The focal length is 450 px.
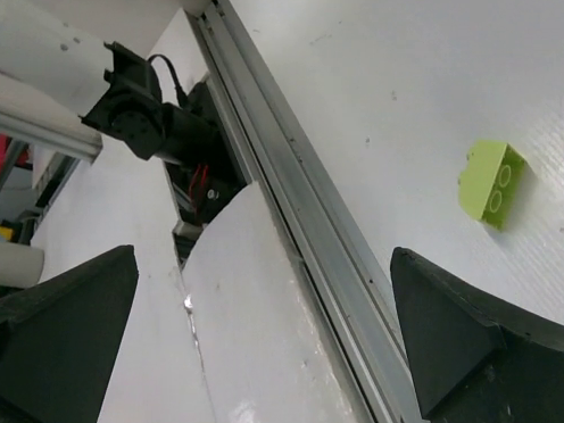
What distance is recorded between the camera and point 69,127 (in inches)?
30.19

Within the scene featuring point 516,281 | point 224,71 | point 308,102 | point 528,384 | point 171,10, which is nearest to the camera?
point 528,384

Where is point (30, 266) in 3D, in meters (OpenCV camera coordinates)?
(-0.476, 0.104, 0.836)

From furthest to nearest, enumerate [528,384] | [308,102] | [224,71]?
[224,71] → [308,102] → [528,384]

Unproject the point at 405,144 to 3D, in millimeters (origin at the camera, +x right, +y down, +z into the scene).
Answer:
(93, -50, 335)

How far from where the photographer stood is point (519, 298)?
0.254m

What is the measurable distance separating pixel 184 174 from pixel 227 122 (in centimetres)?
8.8

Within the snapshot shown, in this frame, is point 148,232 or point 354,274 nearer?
point 354,274

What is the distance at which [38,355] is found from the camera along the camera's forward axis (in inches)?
3.58

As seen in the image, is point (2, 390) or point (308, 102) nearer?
point (2, 390)

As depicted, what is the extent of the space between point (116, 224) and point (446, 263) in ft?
1.688

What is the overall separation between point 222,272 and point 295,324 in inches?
4.50

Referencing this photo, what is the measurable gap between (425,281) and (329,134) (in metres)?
0.295

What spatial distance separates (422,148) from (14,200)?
2785mm

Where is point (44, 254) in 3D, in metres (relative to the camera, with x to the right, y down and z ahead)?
(-0.463, 0.083, 0.865)

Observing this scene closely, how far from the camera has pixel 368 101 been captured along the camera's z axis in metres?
0.372

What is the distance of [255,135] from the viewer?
0.485 meters

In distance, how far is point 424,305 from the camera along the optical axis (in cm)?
11.6

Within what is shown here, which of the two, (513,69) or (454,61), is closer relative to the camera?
(513,69)

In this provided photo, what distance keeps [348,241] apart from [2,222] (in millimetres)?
2694

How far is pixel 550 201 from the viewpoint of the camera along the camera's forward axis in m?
0.254

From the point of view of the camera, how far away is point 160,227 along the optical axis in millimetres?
565

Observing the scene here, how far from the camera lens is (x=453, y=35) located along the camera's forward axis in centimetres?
32.9
